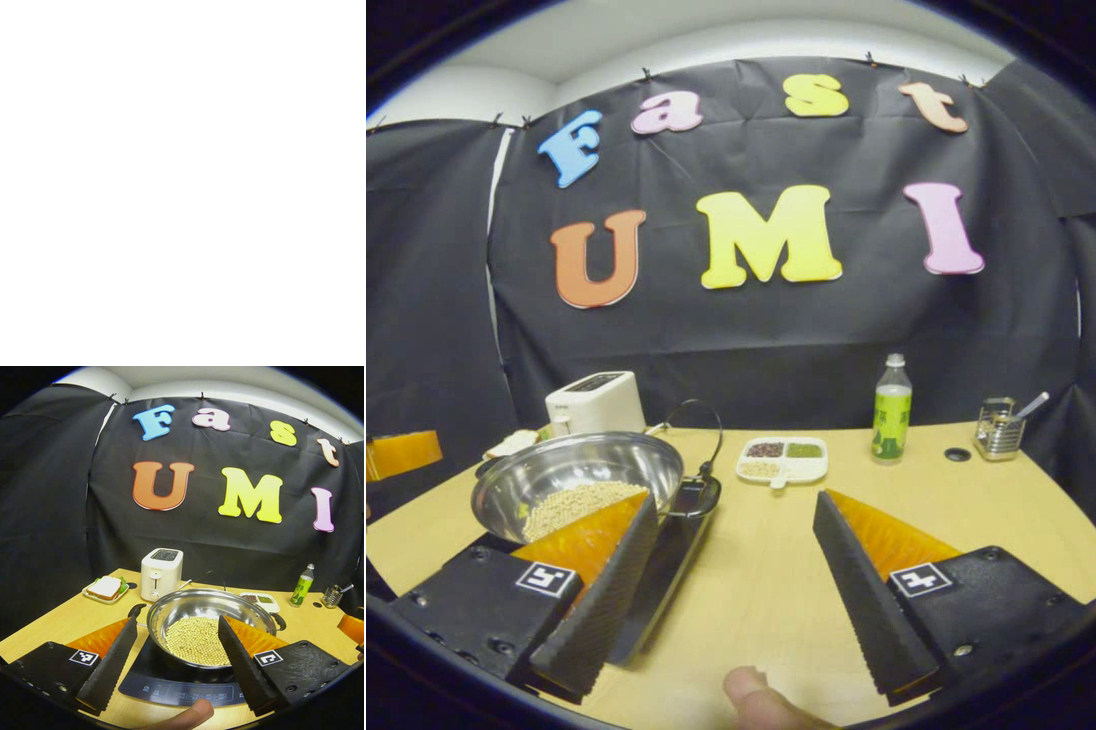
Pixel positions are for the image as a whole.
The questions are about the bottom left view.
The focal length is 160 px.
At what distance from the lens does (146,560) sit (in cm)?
49.8

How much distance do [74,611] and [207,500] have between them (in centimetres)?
74.0

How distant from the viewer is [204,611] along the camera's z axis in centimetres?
37.8

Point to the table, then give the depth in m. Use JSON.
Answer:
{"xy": [72, 619], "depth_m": 0.321}

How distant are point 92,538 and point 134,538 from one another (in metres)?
0.231

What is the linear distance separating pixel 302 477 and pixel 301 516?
0.266 metres

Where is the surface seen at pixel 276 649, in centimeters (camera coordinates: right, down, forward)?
(5.8, 7.0, 6.8)

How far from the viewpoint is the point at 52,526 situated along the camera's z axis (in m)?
0.531

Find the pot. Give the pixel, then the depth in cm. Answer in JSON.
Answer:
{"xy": [208, 626], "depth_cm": 33.1}

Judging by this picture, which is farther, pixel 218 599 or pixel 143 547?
pixel 143 547

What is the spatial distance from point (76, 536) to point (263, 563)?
0.945m

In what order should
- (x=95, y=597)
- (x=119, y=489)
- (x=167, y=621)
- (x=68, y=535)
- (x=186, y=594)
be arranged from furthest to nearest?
(x=119, y=489)
(x=68, y=535)
(x=95, y=597)
(x=186, y=594)
(x=167, y=621)

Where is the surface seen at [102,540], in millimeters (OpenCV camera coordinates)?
(-415, -45, 765)

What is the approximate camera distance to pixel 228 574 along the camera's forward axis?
79.8 cm

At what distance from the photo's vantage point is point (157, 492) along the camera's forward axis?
74.0cm

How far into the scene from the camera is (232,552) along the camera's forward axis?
0.774m

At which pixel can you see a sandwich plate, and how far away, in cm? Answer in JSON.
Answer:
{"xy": [106, 590], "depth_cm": 46.1}

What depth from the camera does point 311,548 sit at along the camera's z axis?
682 mm

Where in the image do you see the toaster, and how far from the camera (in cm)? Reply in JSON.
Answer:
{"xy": [162, 573], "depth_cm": 48.1}

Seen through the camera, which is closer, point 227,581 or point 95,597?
point 95,597

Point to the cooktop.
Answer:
(173, 679)

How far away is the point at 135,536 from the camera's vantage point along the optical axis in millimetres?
778
